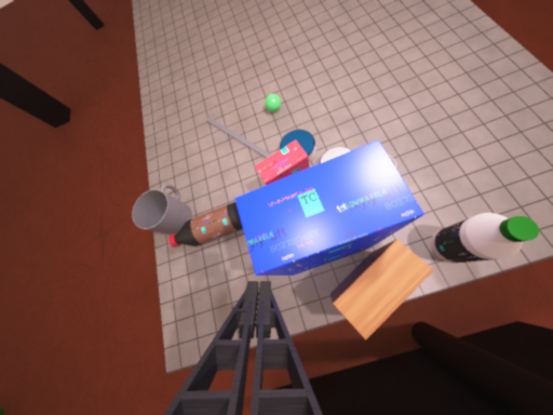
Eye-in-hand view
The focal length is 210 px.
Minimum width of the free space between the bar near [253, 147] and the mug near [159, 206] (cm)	20.3
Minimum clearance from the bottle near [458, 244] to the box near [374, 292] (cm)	8.2
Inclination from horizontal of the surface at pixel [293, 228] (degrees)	0
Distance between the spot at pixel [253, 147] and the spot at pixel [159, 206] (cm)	28.5
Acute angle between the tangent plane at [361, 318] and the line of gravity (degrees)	90
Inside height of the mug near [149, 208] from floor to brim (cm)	8.6
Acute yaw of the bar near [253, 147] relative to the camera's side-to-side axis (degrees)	39
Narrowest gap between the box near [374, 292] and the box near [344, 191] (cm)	0.8
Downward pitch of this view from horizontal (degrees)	68
